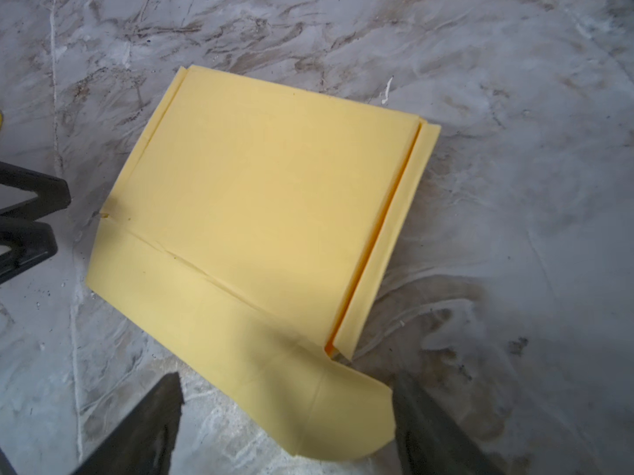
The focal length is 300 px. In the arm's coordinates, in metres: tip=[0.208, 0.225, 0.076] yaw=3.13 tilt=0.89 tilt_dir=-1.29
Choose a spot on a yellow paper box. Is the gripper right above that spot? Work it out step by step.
Yellow paper box: pixel (254, 213)
Spot straight below the gripper: (302, 380)
Offset right in the picture ≈ -0.020 m
Offset up in the picture ≈ 0.067 m
Picture right, in the arm's axes = (cos(yaw), sin(yaw)) = (cos(3.13), sin(3.13)) = (-1.000, 0.012)
Picture up, in the arm's axes = (-sin(yaw), cos(yaw)) = (-0.012, -1.000)
Move = offset right * picture right + offset up * picture up = -0.020 * (-1.000, 0.012) + 0.067 * (-0.012, -1.000) = (0.019, -0.067) m
Target = tip + move = (0.208, 0.225) + (0.019, -0.067) = (0.227, 0.158) m
Length of the move = sqrt(0.019^2 + (-0.067)^2) = 0.070 m
Lined up (within 0.02 m)? 0.070 >= 0.02, so no
